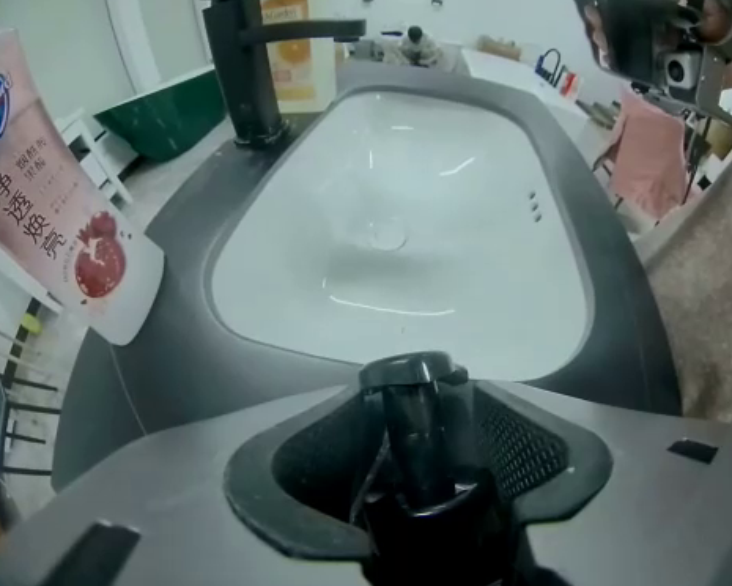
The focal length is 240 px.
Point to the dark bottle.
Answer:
(432, 512)

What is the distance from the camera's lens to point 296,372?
14.4cm

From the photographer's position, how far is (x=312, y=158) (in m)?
0.249

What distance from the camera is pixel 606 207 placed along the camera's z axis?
18.8 centimetres

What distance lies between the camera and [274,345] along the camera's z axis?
5.86 inches

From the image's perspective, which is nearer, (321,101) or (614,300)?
(614,300)

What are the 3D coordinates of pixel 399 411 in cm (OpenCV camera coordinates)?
(1.3, 5.2, 9.9)

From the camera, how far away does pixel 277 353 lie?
14.4 cm

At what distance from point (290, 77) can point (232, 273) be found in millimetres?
248

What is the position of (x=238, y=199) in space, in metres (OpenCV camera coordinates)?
(-0.125, -0.086, 0.213)

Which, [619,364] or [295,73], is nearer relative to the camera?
[619,364]

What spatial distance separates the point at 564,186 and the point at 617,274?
0.414ft

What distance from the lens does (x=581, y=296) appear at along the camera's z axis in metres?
0.145

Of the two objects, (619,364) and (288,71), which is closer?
(619,364)

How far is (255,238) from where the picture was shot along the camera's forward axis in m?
0.195

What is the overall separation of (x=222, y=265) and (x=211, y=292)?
0.079ft

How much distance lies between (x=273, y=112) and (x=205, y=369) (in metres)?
0.263

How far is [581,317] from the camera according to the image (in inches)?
5.33
